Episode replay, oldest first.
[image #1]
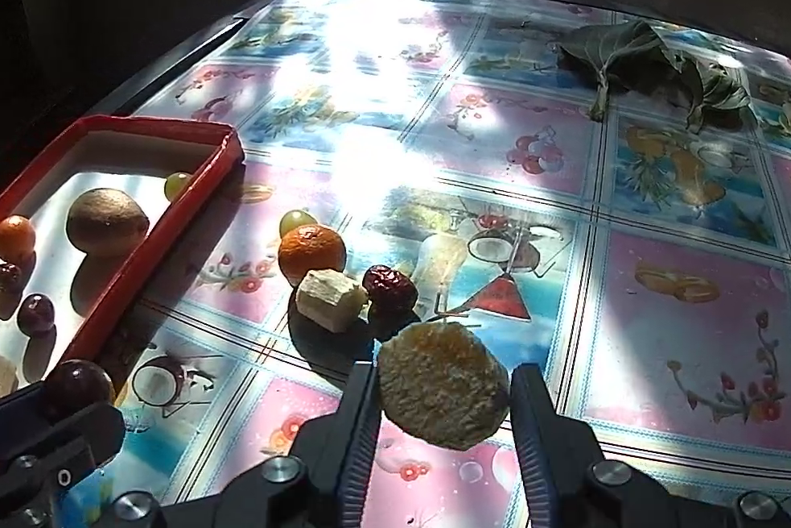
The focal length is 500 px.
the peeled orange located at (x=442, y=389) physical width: 3.4 centimetres
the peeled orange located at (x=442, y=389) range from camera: 11.5 centimetres
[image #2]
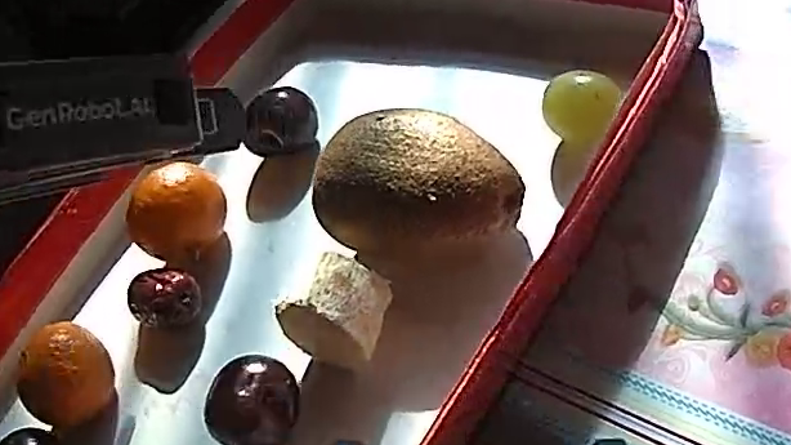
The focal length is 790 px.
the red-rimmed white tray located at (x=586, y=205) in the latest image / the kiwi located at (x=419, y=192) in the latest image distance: 4.6 centimetres
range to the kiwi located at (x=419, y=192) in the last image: 21.4 centimetres
